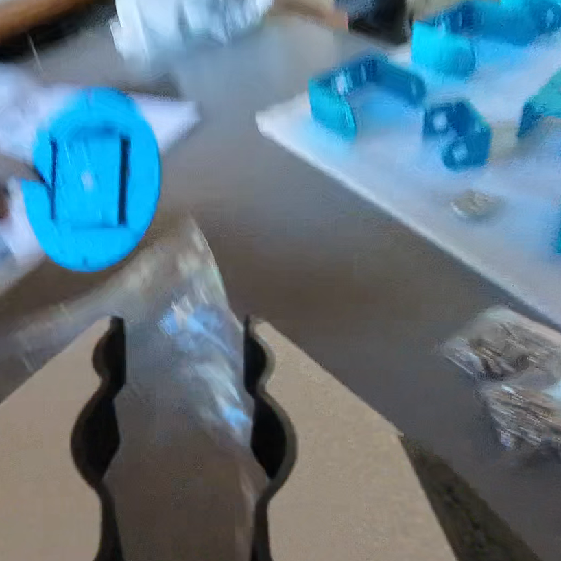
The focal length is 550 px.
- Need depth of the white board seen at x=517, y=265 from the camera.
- 0.311 m
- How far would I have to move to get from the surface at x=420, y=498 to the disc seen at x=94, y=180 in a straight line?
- 0.224 m
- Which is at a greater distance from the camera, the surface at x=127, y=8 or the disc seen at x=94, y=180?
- the surface at x=127, y=8
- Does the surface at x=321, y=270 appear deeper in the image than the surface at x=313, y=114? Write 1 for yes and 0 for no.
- 0
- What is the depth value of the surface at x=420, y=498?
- 0.082 m
